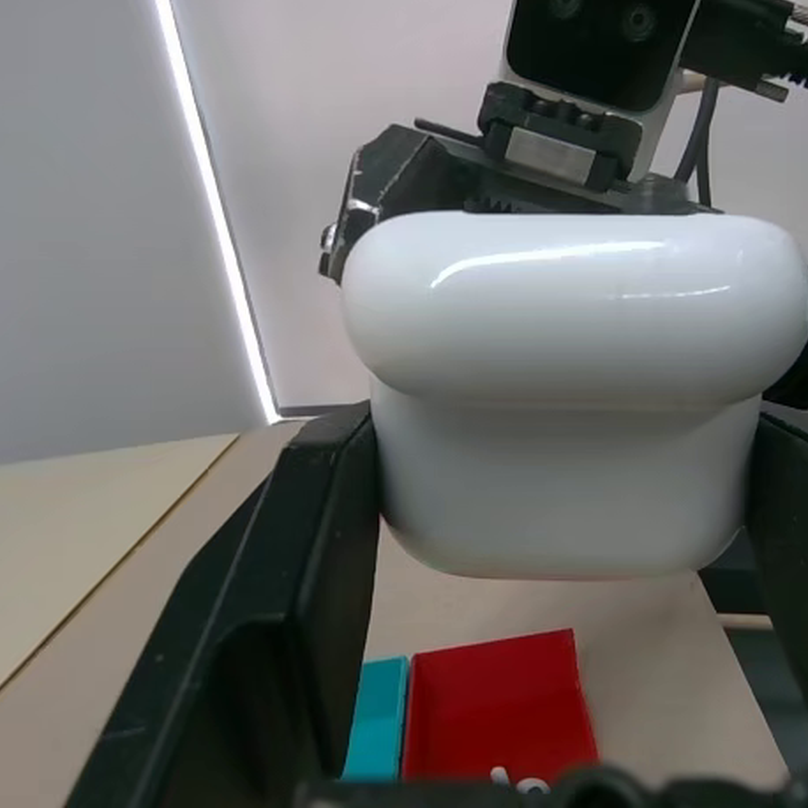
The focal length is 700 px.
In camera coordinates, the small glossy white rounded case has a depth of 3.0 inches.
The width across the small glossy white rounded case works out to 1.8 inches.
